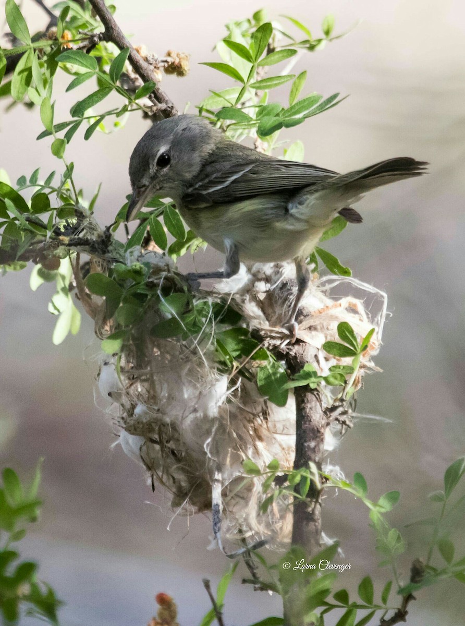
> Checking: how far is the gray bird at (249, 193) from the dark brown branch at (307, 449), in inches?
4.1 inches
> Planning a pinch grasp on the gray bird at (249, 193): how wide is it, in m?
0.050 meters
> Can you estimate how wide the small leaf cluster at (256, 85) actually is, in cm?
5.1 centimeters
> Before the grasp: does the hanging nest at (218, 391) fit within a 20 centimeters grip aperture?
Yes
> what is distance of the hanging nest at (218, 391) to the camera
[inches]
12.2 inches
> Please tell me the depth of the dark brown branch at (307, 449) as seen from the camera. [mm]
307 millimeters
